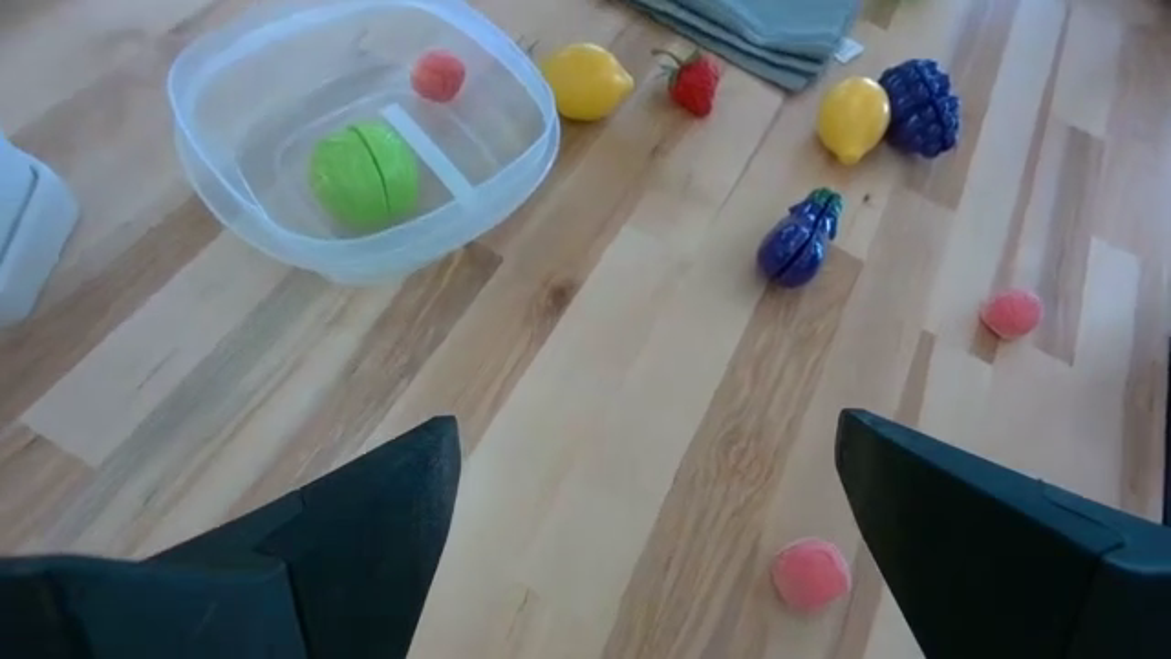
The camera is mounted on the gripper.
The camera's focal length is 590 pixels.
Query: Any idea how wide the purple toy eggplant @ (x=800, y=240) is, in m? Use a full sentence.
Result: A gripper closing on the purple toy eggplant @ (x=800, y=240) needs an opening of about 0.030 m.
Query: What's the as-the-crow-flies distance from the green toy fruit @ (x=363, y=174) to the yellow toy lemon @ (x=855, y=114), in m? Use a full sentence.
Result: In the real scene, the green toy fruit @ (x=363, y=174) and the yellow toy lemon @ (x=855, y=114) are separated by 0.290 m, point to point.
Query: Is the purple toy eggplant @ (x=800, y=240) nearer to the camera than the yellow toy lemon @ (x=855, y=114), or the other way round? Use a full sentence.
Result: Between the yellow toy lemon @ (x=855, y=114) and the purple toy eggplant @ (x=800, y=240), the one more in the foreground is the purple toy eggplant.
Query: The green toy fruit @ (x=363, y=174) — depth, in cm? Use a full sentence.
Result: Measured from the camera, the green toy fruit @ (x=363, y=174) is 28.3 cm away.
